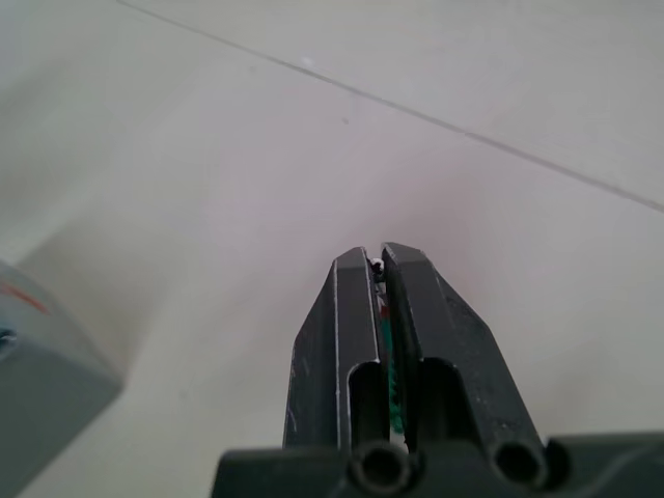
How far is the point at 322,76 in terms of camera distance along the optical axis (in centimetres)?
22.9

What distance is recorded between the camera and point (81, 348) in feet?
0.473

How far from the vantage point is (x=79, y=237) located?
18.4 centimetres

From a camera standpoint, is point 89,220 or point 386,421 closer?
point 386,421

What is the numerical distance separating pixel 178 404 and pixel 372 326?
10.1 centimetres

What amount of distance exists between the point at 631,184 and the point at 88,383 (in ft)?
0.741

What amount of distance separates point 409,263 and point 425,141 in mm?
129

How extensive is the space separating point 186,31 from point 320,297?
266 millimetres

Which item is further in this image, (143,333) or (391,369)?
(143,333)

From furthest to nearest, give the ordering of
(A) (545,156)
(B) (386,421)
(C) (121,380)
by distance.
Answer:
(A) (545,156) > (C) (121,380) > (B) (386,421)

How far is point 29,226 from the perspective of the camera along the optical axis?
0.191 m

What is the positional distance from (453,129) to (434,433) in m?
0.165

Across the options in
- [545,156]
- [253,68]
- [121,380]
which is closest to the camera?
[121,380]

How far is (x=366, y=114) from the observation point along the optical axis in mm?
208

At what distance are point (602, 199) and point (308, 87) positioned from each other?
0.155 meters

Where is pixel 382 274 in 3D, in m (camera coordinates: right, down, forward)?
(0.011, 0.006, 0.088)

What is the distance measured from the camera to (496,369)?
62mm

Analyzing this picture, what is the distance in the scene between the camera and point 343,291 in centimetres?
7.5

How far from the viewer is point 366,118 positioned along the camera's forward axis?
20.6cm

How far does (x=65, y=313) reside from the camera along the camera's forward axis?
6.33 inches

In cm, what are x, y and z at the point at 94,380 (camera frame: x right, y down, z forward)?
(-8.4, 4.7, 14.1)

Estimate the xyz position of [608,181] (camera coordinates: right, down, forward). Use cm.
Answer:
(11.7, -2.8, 17.0)
